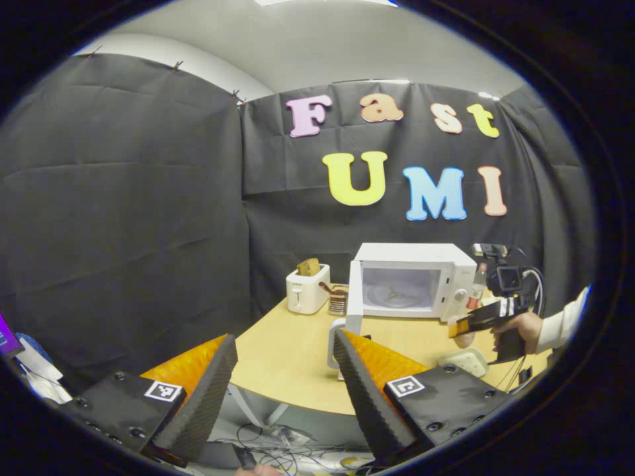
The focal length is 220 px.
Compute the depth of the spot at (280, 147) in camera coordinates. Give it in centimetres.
119.1

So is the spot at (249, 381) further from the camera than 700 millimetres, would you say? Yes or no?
No.

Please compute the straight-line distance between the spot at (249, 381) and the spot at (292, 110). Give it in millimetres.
1596

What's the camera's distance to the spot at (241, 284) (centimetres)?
113.2

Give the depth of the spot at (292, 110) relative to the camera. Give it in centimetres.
116.7

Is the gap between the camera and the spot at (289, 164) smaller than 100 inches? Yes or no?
Yes.

